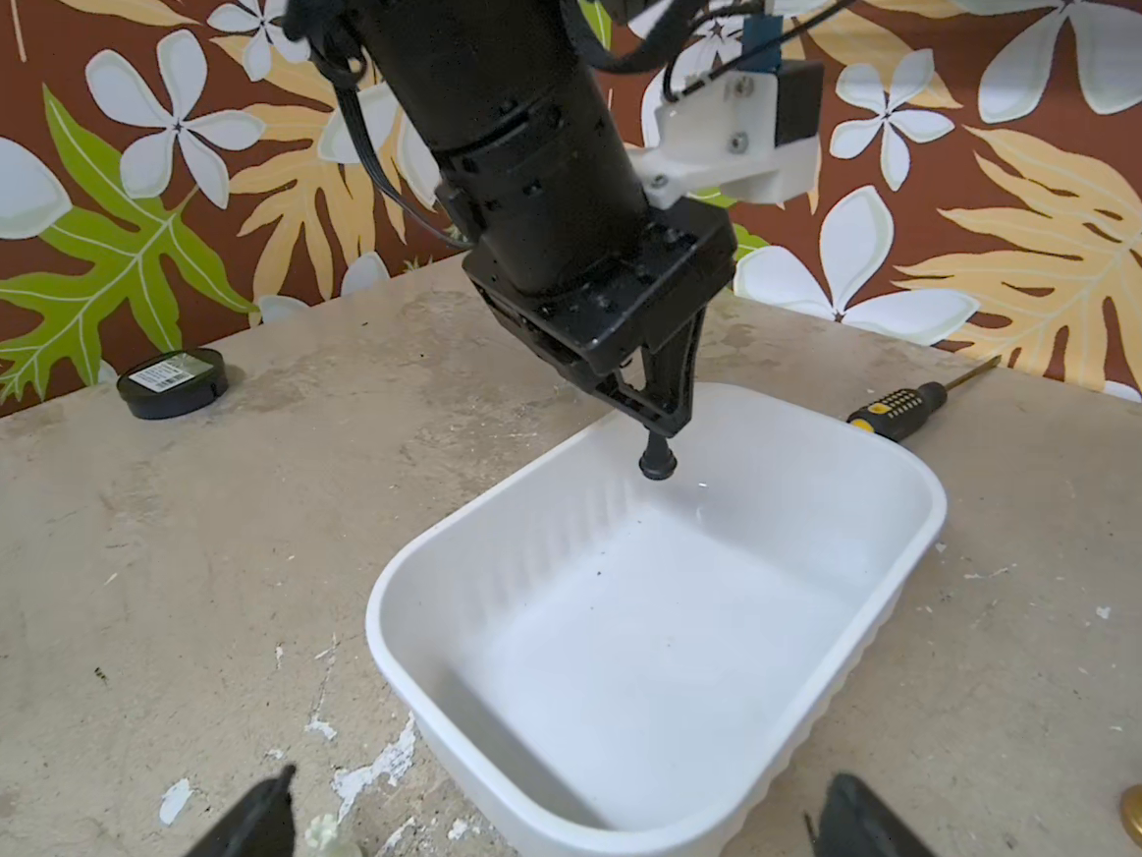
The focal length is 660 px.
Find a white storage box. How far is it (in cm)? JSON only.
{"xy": [618, 632], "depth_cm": 32.4}
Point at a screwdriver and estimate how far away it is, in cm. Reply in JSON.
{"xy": [899, 411], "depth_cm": 42.3}
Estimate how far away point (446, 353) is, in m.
0.60
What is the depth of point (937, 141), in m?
0.52
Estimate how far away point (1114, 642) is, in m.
0.30
